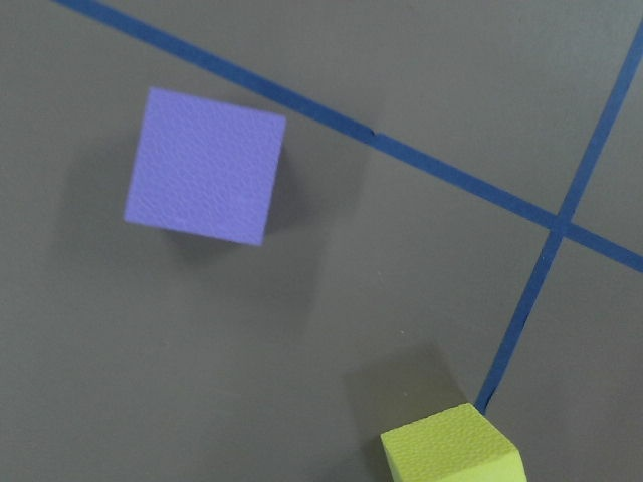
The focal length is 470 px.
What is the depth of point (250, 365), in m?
0.28
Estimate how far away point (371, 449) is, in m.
0.29
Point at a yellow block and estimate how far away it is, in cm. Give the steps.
Position in the image: (451, 446)
Edges: (382, 442), (511, 442)
Span in pixels = 511 - 382 = 129 px
Real span ≈ 7.4 cm
Depth = focal length * real span / span in pixels = 470 * 7.4 / 129 = 27.0 cm
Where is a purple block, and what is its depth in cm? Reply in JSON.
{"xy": [206, 165], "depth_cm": 20.7}
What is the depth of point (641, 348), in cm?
30.7
